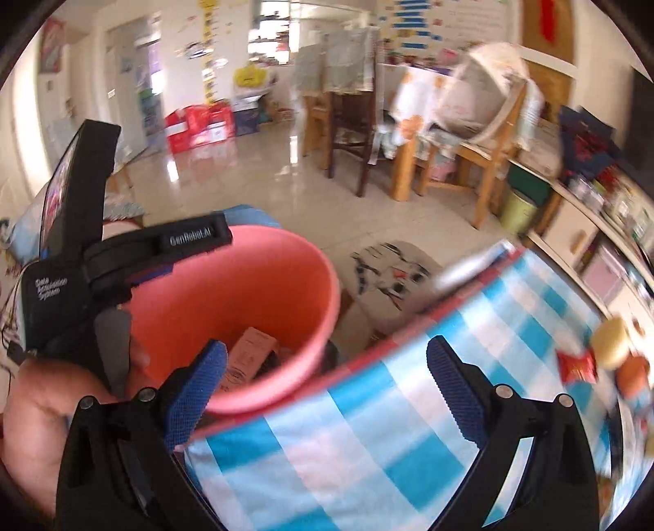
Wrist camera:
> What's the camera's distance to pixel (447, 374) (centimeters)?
Approx. 8.8 cm.
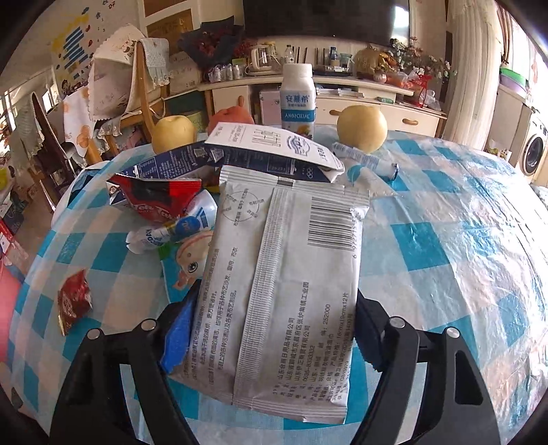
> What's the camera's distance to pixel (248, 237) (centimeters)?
Approx. 10.1 cm.
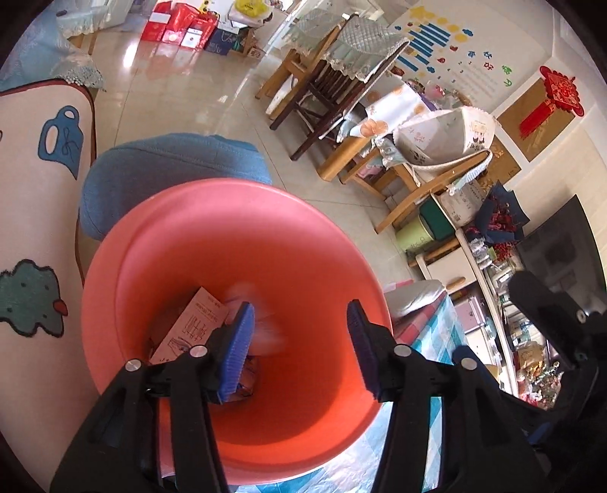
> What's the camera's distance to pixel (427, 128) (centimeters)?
Approx. 106.3 cm.
